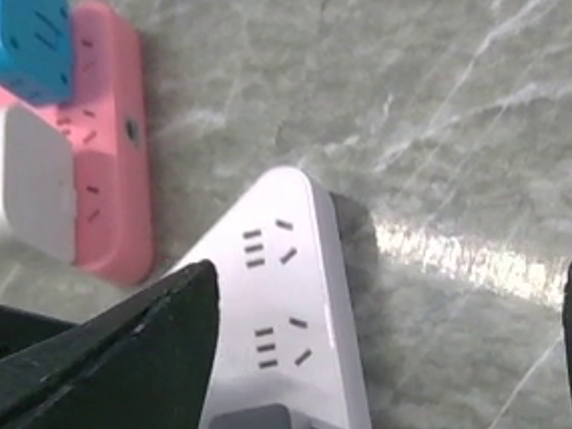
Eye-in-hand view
How much farther off is the surface at (x=121, y=65) than the surface at (x=233, y=361)?

approximately 104mm

From the camera, how far is the surface at (x=496, y=221)?

approximately 315mm

which is deeper the surface at (x=462, y=259) or the surface at (x=139, y=93)

the surface at (x=139, y=93)

In three-dimensional space, how far apart are the surface at (x=233, y=361) and the surface at (x=496, y=221)?

approximately 119mm

Let me know the depth of the surface at (x=231, y=235).

approximately 336mm

How far back from the lens is the surface at (x=546, y=119)?

approximately 314mm

How far do you reckon the surface at (x=546, y=119) is from the surface at (x=462, y=259)?

approximately 68mm

